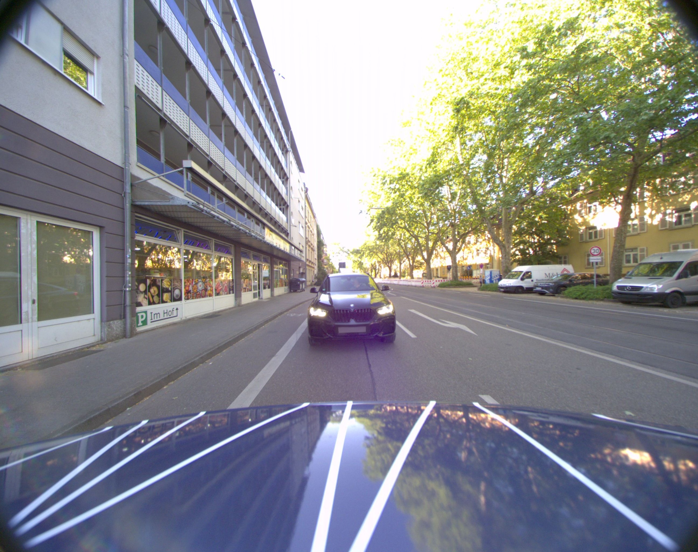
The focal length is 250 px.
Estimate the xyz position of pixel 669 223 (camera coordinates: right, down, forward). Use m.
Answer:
(27.06, -4.68, 20.76)

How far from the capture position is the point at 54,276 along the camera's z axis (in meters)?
4.43

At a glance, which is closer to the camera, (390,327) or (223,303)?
(390,327)

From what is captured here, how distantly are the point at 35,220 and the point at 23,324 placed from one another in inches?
66.4

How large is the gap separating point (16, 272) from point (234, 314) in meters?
6.65

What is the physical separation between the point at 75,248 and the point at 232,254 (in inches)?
276

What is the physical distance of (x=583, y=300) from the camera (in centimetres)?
1461

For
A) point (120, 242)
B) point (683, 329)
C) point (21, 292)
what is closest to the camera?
point (21, 292)

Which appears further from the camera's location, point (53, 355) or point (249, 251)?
point (249, 251)

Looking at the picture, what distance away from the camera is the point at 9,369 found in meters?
3.76

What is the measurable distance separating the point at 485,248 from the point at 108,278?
169 ft

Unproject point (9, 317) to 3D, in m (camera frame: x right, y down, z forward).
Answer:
(-5.31, 0.60, 3.81)

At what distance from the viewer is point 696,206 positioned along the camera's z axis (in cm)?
1912

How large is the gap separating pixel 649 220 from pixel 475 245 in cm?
2786

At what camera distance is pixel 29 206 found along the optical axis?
394cm

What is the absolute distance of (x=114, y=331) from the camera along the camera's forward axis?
17.7 feet

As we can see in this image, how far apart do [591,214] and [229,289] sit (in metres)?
37.2

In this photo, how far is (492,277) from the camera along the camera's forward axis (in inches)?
1126

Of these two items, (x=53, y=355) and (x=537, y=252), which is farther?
(x=537, y=252)

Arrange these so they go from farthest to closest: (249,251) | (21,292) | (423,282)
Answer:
(423,282) → (249,251) → (21,292)

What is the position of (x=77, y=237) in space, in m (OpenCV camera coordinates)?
(-5.30, -0.80, 4.76)

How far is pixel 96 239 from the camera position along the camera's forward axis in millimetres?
5085

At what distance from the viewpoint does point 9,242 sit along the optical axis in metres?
3.81
